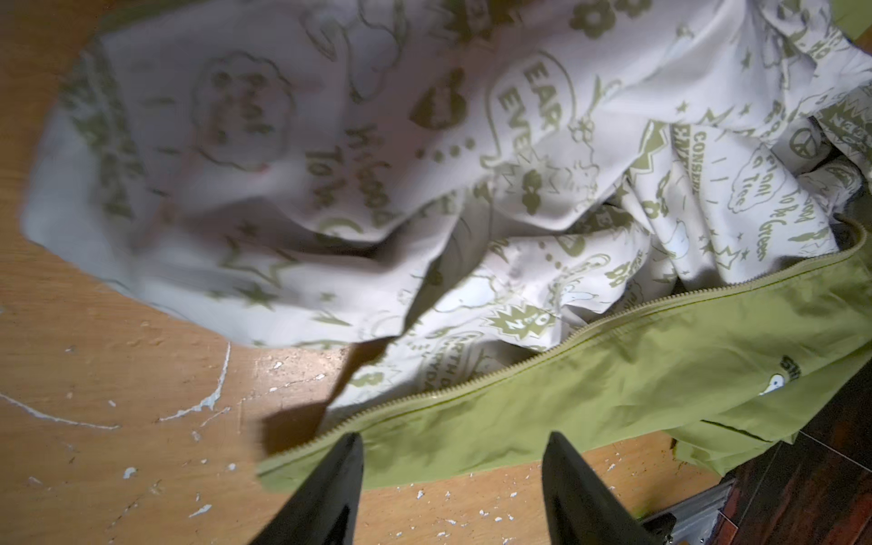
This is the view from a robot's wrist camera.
1. Describe the move, relative to the hand, that would put the fingertips at the fabric located at [661, 184].
132 mm right, 51 mm up, 130 mm forward
2. how far in front of the tool tip is the unjoined zipper, along the approach
169 mm
3. The gripper needs to line up with the unjoined zipper; what side-to-side move does that take?
281 mm right
